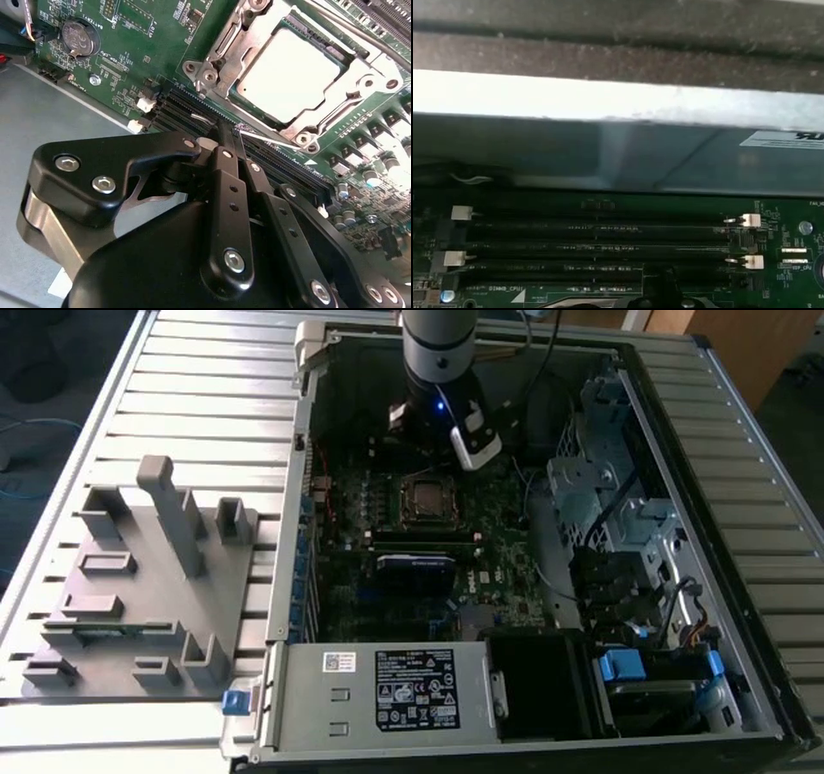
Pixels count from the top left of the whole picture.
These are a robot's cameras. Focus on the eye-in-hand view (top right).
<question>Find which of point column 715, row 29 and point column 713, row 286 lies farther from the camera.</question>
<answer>point column 713, row 286</answer>
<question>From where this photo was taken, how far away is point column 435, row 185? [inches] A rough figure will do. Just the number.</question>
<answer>7</answer>
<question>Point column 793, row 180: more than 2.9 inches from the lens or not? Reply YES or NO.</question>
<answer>YES</answer>
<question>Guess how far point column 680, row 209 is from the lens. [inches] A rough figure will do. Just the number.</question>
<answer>7</answer>
